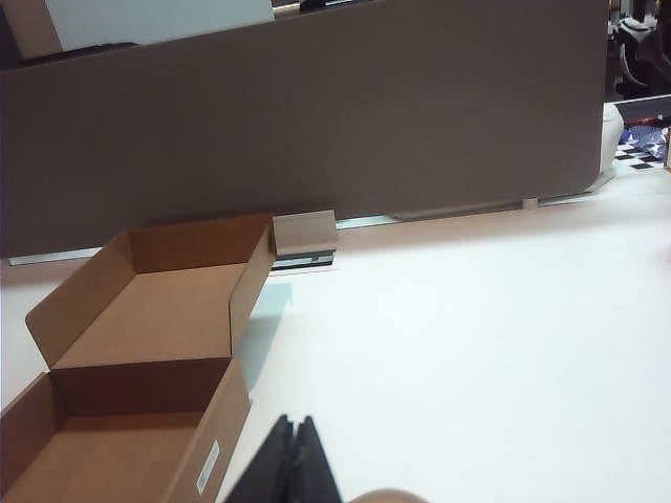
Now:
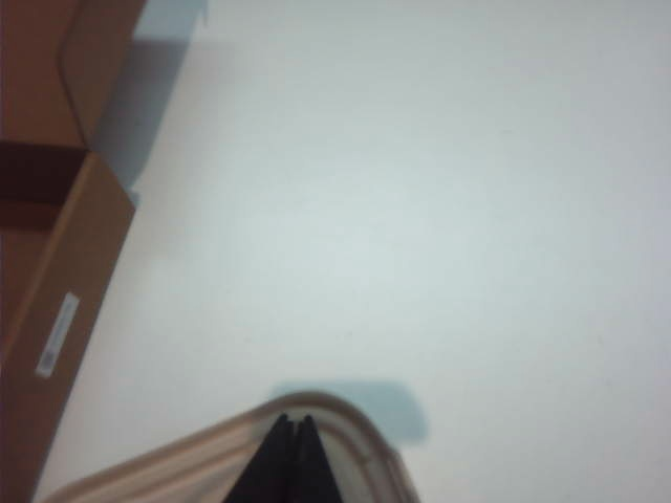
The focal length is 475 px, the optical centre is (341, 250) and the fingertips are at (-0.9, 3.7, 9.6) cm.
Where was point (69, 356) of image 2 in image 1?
[213, 484]
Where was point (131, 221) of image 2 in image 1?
[248, 413]
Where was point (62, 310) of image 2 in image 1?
[211, 451]
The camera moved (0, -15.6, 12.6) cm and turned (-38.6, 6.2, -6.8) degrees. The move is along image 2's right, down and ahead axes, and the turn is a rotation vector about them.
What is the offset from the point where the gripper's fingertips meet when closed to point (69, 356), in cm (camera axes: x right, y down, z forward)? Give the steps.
In image 1: (213, 484)
Lens distortion: small
Corrected for the turn = (213, 484) rotated by (38.6, -6.2, 6.8) degrees = (159, 129)
Parallax in y = 129 − 356 = -227 px
Pixels from centre = 129 − 250 = -121 px
Depth = (focal length × move down − pixels from centre × move ahead) / parallax = (475 × (-15.6) − (-121) × 12.6) / (-227) = (-7410 − (-1524.6)) / (-227) = -5885.4 / (-227) = 25.9 cm
Right of the camera = (x − centre x) × depth / focal length = (69 − 341) × 25.9 / 475 = -14.8 cm
Down from the camera = (y − centre y) × depth / focal length = (356 − 250) × 25.9 / 475 = 5.8 cm
Offset = (right, down, depth) − fingertips = (-14.8, 5.8, 25.9) − (-0.9, 3.7, 9.6) = (-13.9, 2.1, 16.3) cm
Between the fingers? no
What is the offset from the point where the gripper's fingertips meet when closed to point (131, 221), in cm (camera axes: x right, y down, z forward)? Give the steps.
In image 1: (248, 413)
Lens distortion: small
Corrected for the turn = (248, 413) rotated by (38.6, -6.2, 6.8) degrees = (190, 64)
Parallax in y = 64 − 221 = -157 px
Pixels from centre = 64 − 250 = -186 px
Depth = (focal length × move down − pixels from centre × move ahead) / parallax = (475 × (-15.6) − (-186) × 12.6) / (-157) = (-7410 − (-2343.6)) / (-157) = -5066.4 / (-157) = 32.3 cm
Right of the camera = (x − centre x) × depth / focal length = (131 − 341) × 32.3 / 475 = -14.3 cm
Down from the camera = (y − centre y) × depth / focal length = (221 − 250) × 32.3 / 475 = -2.0 cm
Offset = (right, down, depth) − fingertips = (-14.3, -2.0, 32.3) − (-0.9, 3.7, 9.6) = (-13.4, -5.7, 22.7) cm
Between the fingers? no
